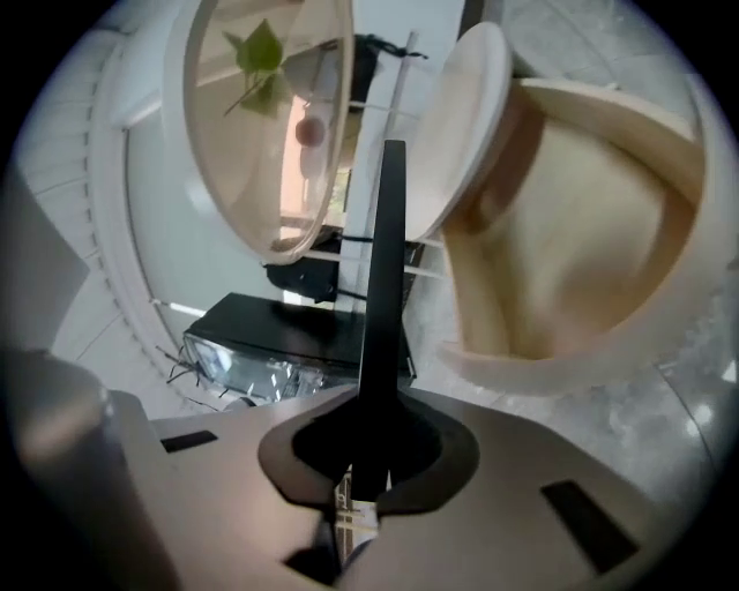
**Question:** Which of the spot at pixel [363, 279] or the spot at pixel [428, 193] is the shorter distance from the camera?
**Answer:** spot at pixel [428, 193]

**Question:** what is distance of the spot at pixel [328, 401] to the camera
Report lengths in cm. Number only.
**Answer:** 8.0

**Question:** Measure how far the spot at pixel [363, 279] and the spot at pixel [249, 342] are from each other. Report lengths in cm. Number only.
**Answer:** 59.9

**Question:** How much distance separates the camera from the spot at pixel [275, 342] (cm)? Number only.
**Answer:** 68.0

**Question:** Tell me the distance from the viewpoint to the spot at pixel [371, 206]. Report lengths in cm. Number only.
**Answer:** 69.5

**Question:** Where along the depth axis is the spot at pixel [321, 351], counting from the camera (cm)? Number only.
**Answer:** 69.5

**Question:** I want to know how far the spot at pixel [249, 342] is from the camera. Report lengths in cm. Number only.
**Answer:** 64.0

